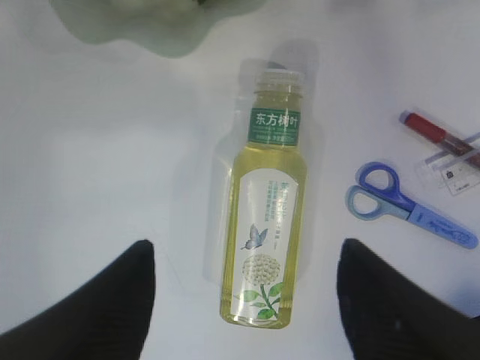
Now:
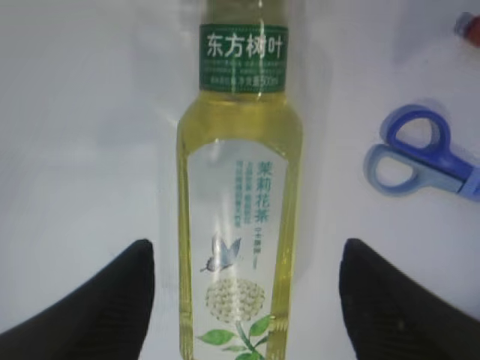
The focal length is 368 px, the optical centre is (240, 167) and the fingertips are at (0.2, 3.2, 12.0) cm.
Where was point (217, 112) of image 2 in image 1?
[259, 153]
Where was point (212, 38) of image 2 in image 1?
[259, 115]
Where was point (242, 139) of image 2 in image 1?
[272, 169]
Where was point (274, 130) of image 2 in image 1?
[291, 165]
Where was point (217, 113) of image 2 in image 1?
[258, 154]
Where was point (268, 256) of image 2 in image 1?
[283, 241]
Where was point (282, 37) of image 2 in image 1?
[297, 117]
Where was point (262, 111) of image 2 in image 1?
[284, 155]
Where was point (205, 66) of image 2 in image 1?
[254, 129]
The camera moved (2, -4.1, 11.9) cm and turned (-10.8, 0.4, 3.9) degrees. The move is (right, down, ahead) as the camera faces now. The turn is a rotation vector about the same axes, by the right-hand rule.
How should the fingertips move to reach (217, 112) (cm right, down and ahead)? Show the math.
Same point in image 1: (259, 153)
Lens distortion: small
Corrected for the turn = (259, 153) rotated by (10.8, -0.4, -3.9) degrees = (253, 81)
Parallax in x = 253 - 217 = 36 px
Pixels from centre = 253 - 240 = 13 px
Depth = (focal length * move right - pixels from centre * move ahead) / parallax = (368 * 2 - 13 * 11.9) / 36 = (736 - 154.7) / 36 = 581.3 / 36 = 16.1 cm
Right of the camera = (x - centre x) * depth / focal length = (217 - 240) * 16.1 / 368 = -1.0 cm
Down from the camera = (y - centre y) * depth / focal length = (112 - 167) * 16.1 / 368 = -2.4 cm
From the fingertips = (right, down, depth) - fingertips = (-1.0, -2.4, 16.1) - (0.2, 3.2, 12.0) = (-1.2, -5.6, 4.1) cm
Between the fingers? no
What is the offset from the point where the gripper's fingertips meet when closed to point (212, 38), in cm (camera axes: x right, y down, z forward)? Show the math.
Same point in image 1: (259, 115)
Lens distortion: small
Corrected for the turn = (259, 115) rotated by (10.8, -0.4, -3.9) degrees = (251, 40)
Parallax in x = 251 - 212 = 39 px
Pixels from centre = 251 - 240 = 11 px
Depth = (focal length * move right - pixels from centre * move ahead) / parallax = (368 * 2 - 11 * 11.9) / 39 = (736 - 130.9) / 39 = 605.1 / 39 = 15.5 cm
Right of the camera = (x - centre x) * depth / focal length = (212 - 240) * 15.5 / 368 = -1.2 cm
Down from the camera = (y - centre y) * depth / focal length = (38 - 167) * 15.5 / 368 = -5.4 cm
From the fingertips = (right, down, depth) - fingertips = (-1.2, -5.4, 15.5) - (0.2, 3.2, 12.0) = (-1.4, -8.6, 3.5) cm
Between the fingers? no
